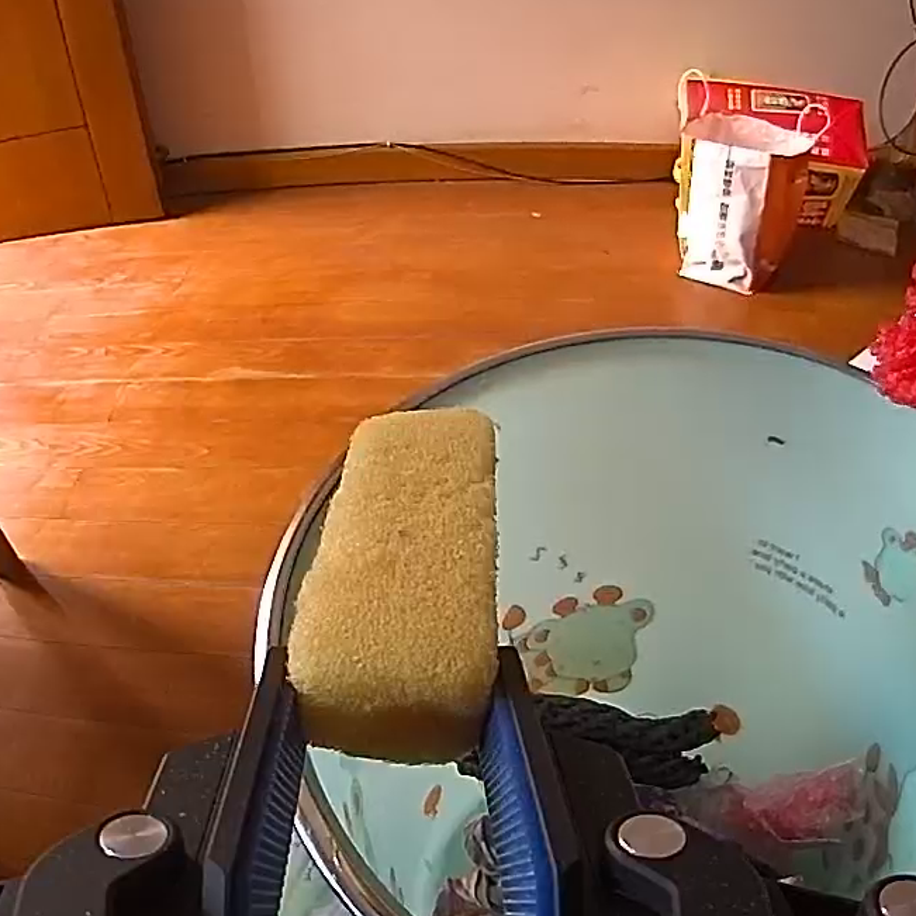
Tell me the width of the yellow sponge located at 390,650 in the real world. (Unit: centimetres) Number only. 2.8
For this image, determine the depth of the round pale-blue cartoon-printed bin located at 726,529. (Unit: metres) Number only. 0.308
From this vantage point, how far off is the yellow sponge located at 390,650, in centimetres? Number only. 11.4
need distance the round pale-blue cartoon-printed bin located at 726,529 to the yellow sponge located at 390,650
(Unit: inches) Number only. 9.1
